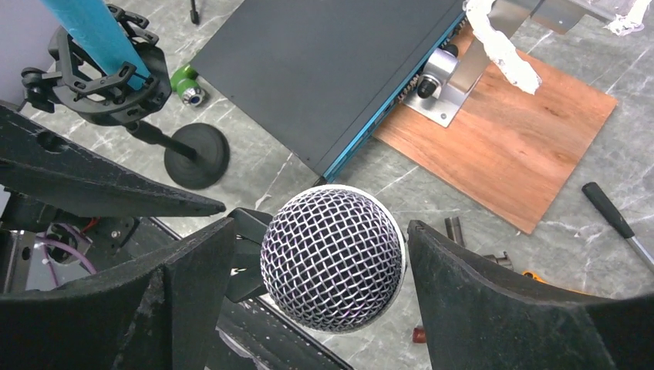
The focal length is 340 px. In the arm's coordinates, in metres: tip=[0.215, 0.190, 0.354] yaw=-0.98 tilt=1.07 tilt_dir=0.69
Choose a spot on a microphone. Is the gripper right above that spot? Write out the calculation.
Microphone: pixel (332, 246)
Going straight down, the gripper lands at: (320, 225)
Gap right in the image: about 0.014 m
Gap up in the image: about -0.009 m
Image right, in the arm's axes = (cos(yaw), sin(yaw)) = (cos(-0.98), sin(-0.98)) = (0.557, -0.830)
Image up, in the arm's axes = (-sin(yaw), cos(yaw)) = (0.830, 0.557)
Move = gap right * image right + gap up * image up = 0.014 * (0.557, -0.830) + (-0.009) * (0.830, 0.557) = (0.000, -0.017) m
New position = tip + move = (0.215, 0.190) + (0.000, -0.017) = (0.215, 0.173) m
Distance to move = sqrt(0.000^2 + (-0.017)^2) = 0.017 m
Lined up (within 0.02 m)? 0.017 < 0.02, so yes
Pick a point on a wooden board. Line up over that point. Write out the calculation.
Wooden board: pixel (505, 154)
Going straight down, the gripper lands at: (320, 225)
Gap right in the image: about 0.188 m
Gap up in the image: about 0.116 m
Image right, in the arm's axes = (cos(yaw), sin(yaw)) = (cos(-0.98), sin(-0.98)) = (0.557, -0.830)
Image up, in the arm's axes = (-sin(yaw), cos(yaw)) = (0.830, 0.557)
Move = gap right * image right + gap up * image up = 0.188 * (0.557, -0.830) + 0.116 * (0.830, 0.557) = (0.201, -0.091) m
New position = tip + move = (0.215, 0.190) + (0.201, -0.091) = (0.416, 0.099) m
Distance to move = sqrt(0.201^2 + (-0.091)^2) = 0.221 m
Lined up before moving (within 0.02 m)? 0.221 >= 0.02, so no
